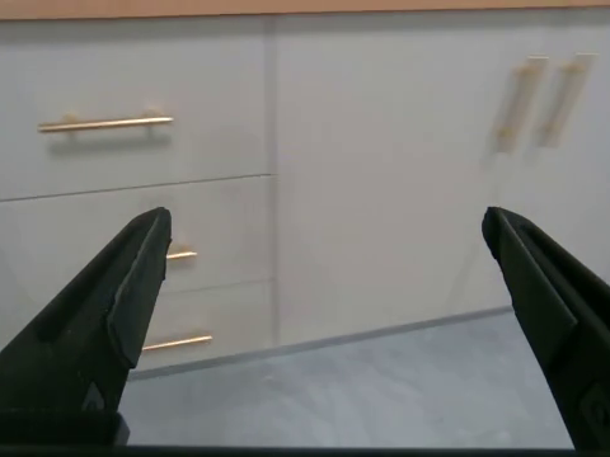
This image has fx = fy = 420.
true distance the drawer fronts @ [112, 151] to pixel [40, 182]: 11 centimeters
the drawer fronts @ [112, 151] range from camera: 55 centimeters
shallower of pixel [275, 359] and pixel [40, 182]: Pixel [40, 182]
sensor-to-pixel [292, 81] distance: 55 centimeters
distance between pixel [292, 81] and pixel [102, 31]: 23 centimeters
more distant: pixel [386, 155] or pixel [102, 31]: Pixel [386, 155]
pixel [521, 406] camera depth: 95 centimeters
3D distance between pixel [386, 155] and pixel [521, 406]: 69 centimeters
